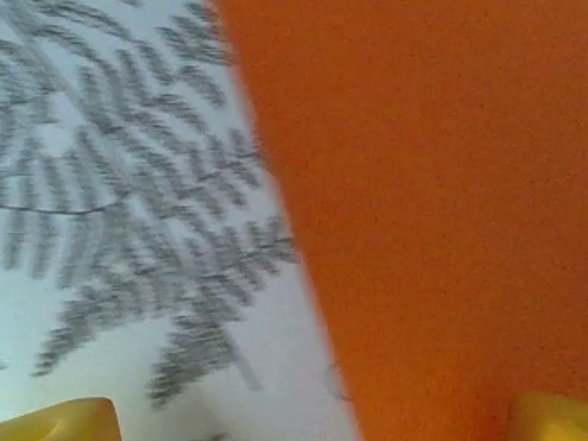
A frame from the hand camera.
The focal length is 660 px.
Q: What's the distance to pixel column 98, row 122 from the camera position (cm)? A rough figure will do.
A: roughly 12 centimetres
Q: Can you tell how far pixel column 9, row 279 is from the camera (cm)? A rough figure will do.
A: roughly 11 centimetres
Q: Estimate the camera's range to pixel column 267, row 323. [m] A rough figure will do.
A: roughly 0.12 metres
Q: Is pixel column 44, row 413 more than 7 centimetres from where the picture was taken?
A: yes
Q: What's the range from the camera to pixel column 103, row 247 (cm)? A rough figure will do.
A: roughly 12 centimetres
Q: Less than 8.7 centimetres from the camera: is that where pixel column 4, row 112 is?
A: no
